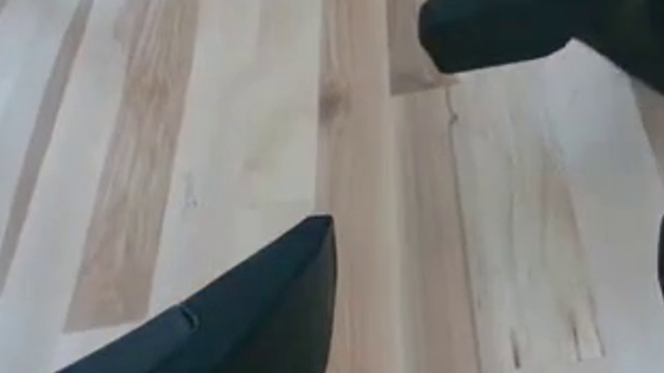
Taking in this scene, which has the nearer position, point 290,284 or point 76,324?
point 290,284

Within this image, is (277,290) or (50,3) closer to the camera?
(277,290)

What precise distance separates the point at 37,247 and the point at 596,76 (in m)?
0.325

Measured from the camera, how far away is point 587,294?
30.4cm

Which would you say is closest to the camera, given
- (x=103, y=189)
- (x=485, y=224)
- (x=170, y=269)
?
(x=485, y=224)

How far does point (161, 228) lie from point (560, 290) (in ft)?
0.708

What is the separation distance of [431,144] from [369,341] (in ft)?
0.358

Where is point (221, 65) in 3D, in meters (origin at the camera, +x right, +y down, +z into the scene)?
(-0.069, -0.078, 0.454)

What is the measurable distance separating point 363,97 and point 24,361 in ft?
0.723

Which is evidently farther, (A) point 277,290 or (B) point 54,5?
(B) point 54,5

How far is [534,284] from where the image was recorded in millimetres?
314

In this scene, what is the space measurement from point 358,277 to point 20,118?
27.1 cm

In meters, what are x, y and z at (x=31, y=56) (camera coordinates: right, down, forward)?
(-0.209, -0.093, 0.517)

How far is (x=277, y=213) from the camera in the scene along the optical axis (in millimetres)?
381

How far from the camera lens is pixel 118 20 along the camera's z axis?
510mm

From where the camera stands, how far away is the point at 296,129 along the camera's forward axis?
0.407m

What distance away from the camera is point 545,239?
324 millimetres

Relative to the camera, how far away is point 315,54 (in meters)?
0.434

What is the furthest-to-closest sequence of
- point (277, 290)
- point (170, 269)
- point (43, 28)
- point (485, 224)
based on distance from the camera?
1. point (43, 28)
2. point (170, 269)
3. point (485, 224)
4. point (277, 290)

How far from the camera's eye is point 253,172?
0.400 m

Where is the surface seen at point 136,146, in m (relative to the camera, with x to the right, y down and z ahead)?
(-0.116, -0.025, 0.439)

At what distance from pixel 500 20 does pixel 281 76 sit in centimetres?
23.5

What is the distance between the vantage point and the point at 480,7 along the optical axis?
21.6 cm
